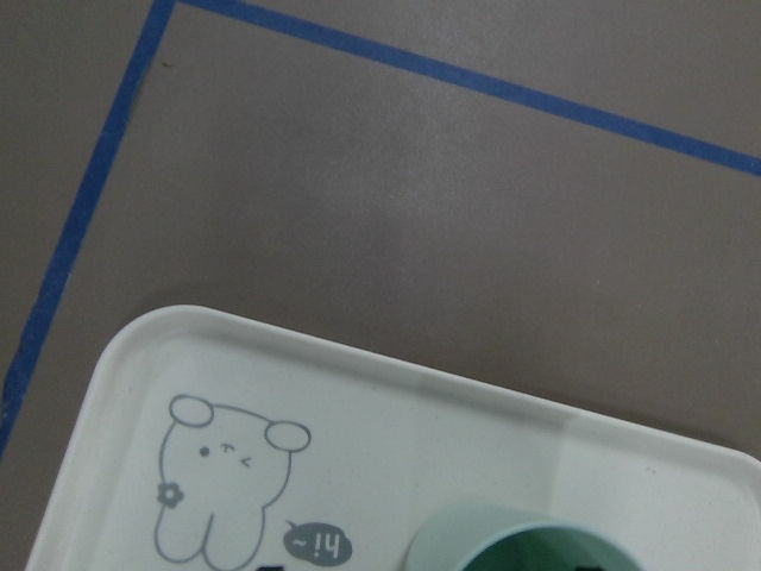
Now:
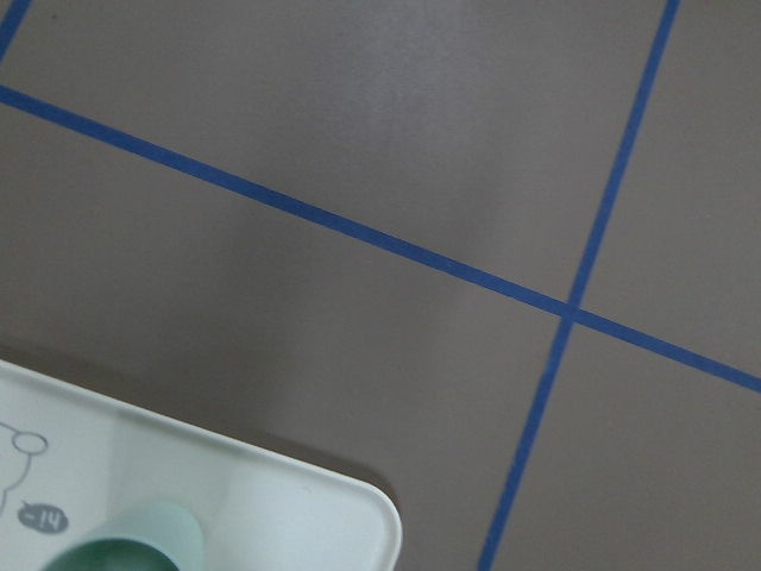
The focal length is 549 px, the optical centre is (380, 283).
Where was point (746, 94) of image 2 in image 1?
out of view
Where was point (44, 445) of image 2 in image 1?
[307, 437]
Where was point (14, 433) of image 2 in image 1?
[267, 424]
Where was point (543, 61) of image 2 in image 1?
out of view
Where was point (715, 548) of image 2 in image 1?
out of view
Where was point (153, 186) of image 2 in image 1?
[396, 97]
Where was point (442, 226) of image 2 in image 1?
[739, 121]
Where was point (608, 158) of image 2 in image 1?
out of view
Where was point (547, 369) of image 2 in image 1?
out of view
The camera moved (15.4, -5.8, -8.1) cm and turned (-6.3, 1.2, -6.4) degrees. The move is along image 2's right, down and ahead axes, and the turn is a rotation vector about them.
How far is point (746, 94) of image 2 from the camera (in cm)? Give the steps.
Same point in image 1: out of view, so can't triangulate
Depth by eye ≈ 40.8 cm
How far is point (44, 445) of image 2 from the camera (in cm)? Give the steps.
Same point in image 1: (307, 437)
Lens distortion: small
With the camera's turn undone = (307, 437) rotated by (6.3, -1.2, 6.4) degrees = (284, 365)
Shift in x = 284 − 44 = 240 px
Pixels from centre = 284 − 380 = -96 px
Depth = (focal length × move right − pixels from centre × move ahead) / shift = (549 × 15.4 − (-96) × (-8.1)) / 240 = (8454.6 − 777.6) / 240 = 7677 / 240 = 32.0 cm
